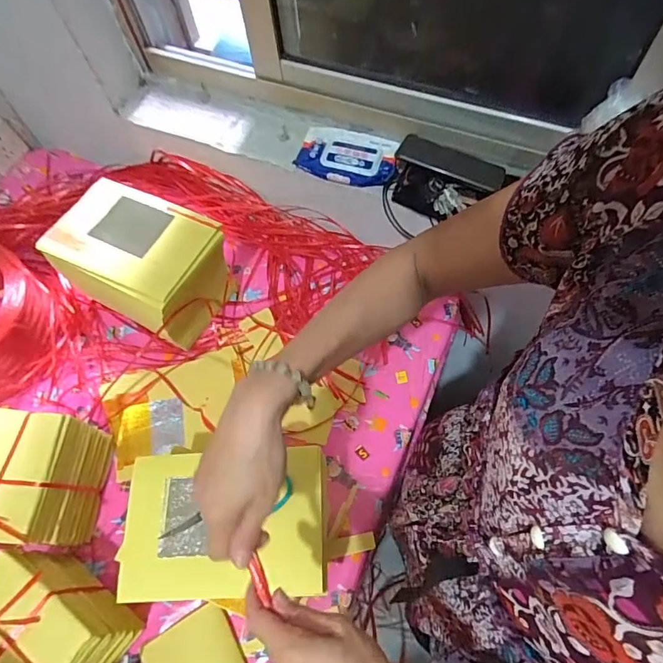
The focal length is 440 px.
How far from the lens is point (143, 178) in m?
0.943

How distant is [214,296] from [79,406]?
0.292 meters

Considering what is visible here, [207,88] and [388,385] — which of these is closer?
[388,385]

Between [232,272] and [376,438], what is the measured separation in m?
0.417

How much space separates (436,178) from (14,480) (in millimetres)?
707

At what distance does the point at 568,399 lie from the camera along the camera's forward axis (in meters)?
0.231

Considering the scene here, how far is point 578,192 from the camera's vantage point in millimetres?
257

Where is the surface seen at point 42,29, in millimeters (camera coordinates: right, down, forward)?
(-479, -497, 786)

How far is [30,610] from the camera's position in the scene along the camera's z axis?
48.7 centimetres

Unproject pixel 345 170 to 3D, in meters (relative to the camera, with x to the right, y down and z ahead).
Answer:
(0.024, -0.260, 0.738)

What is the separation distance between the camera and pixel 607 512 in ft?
0.685

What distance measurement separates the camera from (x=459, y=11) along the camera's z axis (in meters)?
1.018

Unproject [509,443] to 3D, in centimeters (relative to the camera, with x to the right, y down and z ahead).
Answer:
(11.3, 7.2, 26.8)

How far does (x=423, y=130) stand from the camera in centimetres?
70.4

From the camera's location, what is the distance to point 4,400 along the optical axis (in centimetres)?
74.1

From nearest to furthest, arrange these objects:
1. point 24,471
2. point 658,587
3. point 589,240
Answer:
point 658,587, point 589,240, point 24,471

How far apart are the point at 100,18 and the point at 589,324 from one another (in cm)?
96.9

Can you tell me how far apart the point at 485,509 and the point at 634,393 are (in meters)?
0.154

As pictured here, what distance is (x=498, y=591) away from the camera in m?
0.296

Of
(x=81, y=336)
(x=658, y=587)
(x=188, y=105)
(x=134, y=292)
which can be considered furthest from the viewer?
(x=188, y=105)

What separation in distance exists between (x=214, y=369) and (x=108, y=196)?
32.3 centimetres

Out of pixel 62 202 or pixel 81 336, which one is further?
pixel 62 202

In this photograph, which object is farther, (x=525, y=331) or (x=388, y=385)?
(x=525, y=331)
